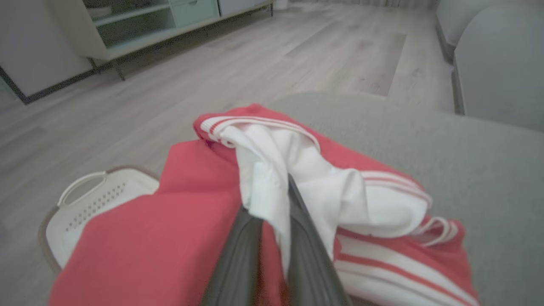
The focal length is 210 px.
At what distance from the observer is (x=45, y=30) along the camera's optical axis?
1.117 meters

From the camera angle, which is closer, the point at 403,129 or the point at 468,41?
the point at 403,129

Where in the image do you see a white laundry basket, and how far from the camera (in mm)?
[85,200], 511 mm

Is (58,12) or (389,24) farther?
(389,24)

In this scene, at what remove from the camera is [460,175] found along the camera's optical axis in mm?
167

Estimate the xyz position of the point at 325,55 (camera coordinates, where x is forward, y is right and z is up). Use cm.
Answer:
(142.8, 36.8, 74.4)

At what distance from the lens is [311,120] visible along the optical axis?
0.820 ft

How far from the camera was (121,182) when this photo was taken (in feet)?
1.803

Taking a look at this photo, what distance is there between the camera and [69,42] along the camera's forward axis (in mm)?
1233

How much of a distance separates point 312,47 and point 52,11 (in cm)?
164.4

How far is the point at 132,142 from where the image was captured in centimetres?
84.2

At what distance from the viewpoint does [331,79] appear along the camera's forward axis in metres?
1.157

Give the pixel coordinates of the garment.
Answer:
[191,204]

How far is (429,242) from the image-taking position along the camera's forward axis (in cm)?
11.1

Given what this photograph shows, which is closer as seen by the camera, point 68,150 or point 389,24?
point 68,150

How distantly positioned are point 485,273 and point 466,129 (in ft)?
0.554

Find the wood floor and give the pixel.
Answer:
(254,55)

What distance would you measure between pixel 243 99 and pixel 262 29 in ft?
4.518

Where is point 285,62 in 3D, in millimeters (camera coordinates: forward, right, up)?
(1364, 87, 661)

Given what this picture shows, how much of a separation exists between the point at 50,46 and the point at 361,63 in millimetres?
1906
